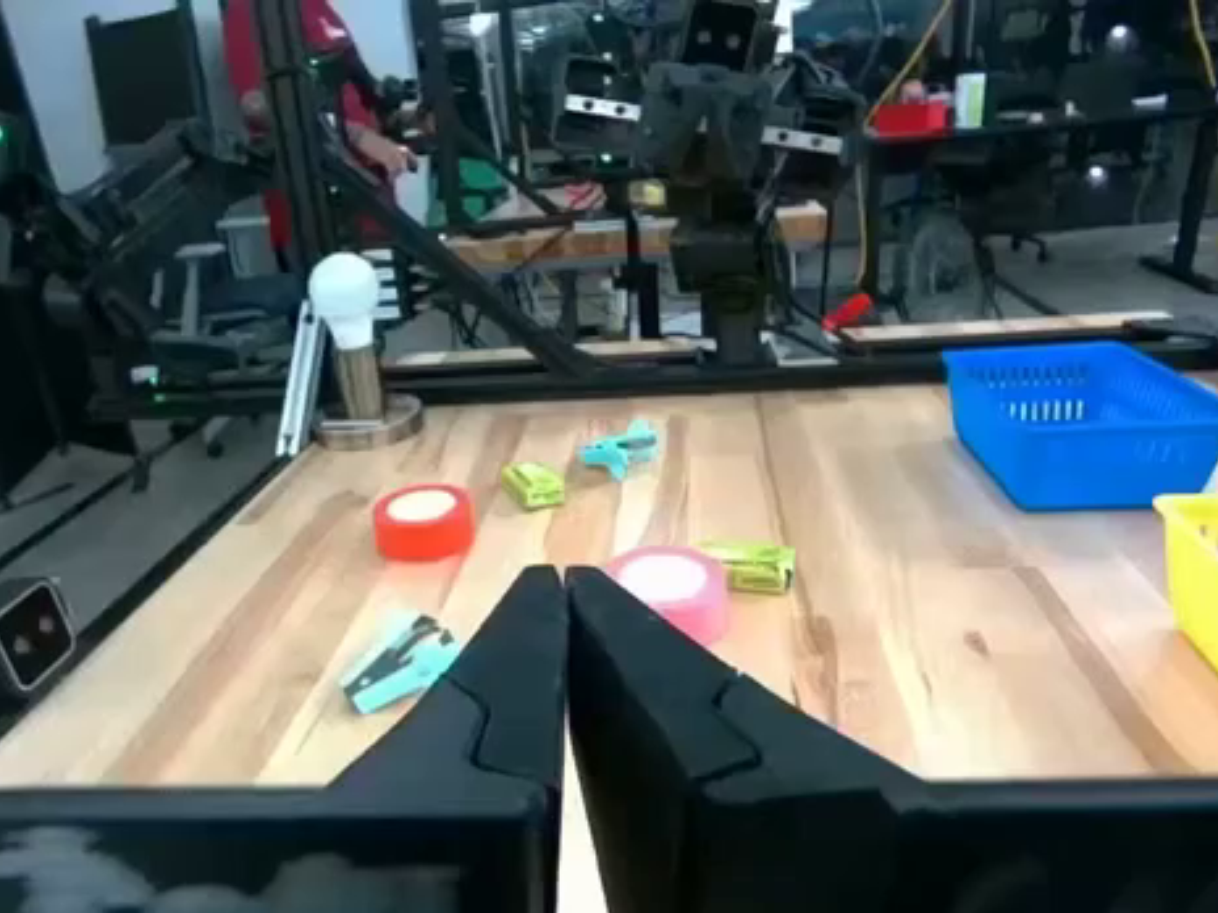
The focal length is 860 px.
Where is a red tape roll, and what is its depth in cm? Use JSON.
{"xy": [423, 515], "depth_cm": 52.3}
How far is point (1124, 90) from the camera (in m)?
3.433
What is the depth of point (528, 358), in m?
0.826
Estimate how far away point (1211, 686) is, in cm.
34.1
